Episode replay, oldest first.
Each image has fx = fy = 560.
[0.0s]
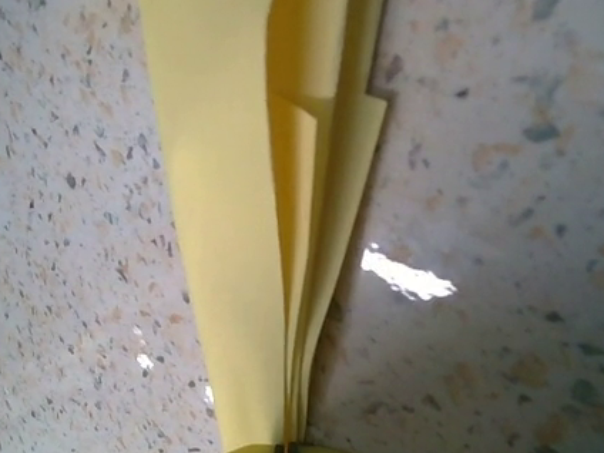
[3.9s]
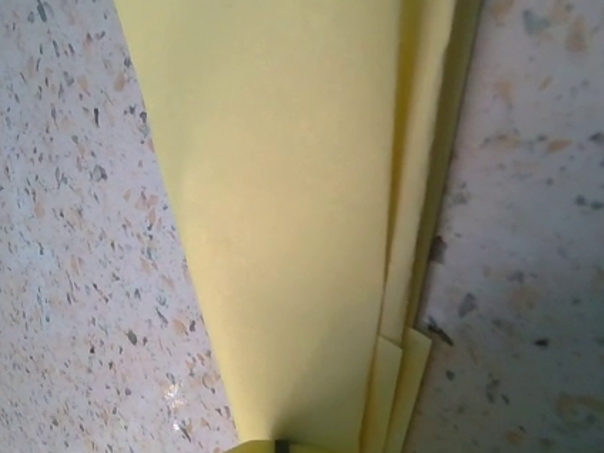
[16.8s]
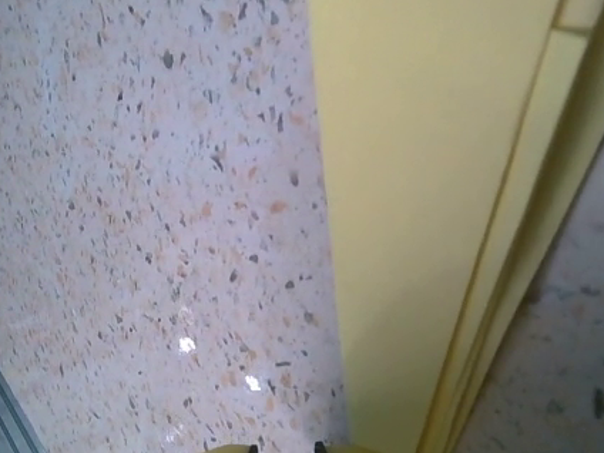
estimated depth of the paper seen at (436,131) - 69 millimeters.
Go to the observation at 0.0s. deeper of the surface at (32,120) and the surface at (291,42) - The surface at (32,120).
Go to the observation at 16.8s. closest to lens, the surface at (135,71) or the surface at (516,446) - The surface at (516,446).
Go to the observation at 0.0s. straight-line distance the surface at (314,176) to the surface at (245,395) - 41 millimeters.
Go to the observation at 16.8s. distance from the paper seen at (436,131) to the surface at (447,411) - 37 millimeters.
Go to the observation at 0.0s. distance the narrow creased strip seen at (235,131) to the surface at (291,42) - 16 millimeters.
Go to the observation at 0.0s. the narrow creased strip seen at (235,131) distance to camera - 80 millimeters.
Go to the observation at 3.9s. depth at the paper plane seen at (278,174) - 78 millimeters.
